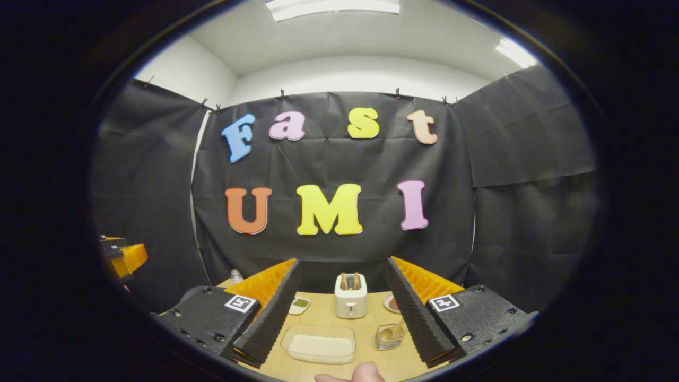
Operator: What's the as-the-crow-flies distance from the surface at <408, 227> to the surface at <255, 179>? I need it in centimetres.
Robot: About 96.2 centimeters
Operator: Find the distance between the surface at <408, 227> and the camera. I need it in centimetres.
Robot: About 92.9 centimeters
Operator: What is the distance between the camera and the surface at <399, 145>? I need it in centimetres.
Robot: About 98.2 centimeters
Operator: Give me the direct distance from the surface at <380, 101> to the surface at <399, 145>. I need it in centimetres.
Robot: About 40.9 centimeters
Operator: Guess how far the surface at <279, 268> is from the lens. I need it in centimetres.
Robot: About 12.6 centimeters
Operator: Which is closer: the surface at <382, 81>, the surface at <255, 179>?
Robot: The surface at <255, 179>
